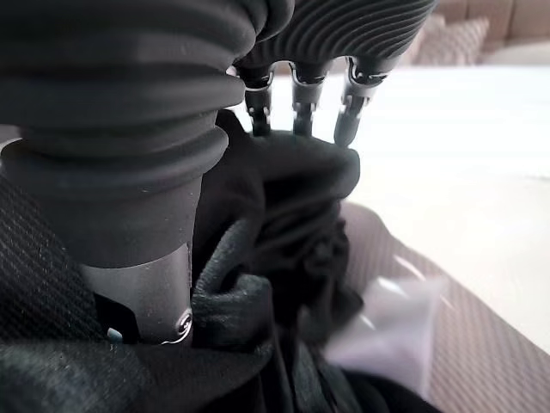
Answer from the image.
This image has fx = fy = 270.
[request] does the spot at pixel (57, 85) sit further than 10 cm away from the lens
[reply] no
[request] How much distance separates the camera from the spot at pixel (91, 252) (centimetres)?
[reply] 6.3 cm
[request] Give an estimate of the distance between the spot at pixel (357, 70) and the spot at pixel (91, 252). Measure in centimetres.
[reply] 12.3 cm
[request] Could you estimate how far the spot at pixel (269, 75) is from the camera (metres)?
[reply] 0.127 m
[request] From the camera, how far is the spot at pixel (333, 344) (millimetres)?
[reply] 141 mm
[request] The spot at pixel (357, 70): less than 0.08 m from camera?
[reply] no
